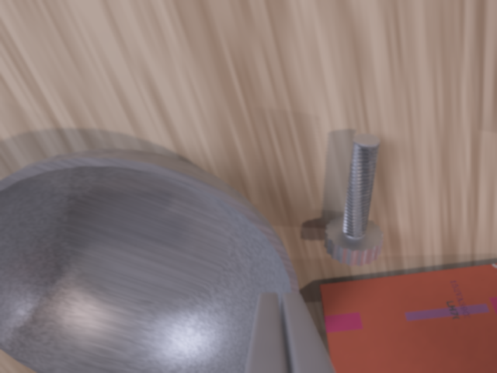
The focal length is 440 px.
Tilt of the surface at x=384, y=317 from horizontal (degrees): 76 degrees
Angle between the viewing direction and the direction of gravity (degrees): 34 degrees
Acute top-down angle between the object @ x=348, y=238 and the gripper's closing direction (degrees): 87 degrees
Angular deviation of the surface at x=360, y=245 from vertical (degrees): 0 degrees
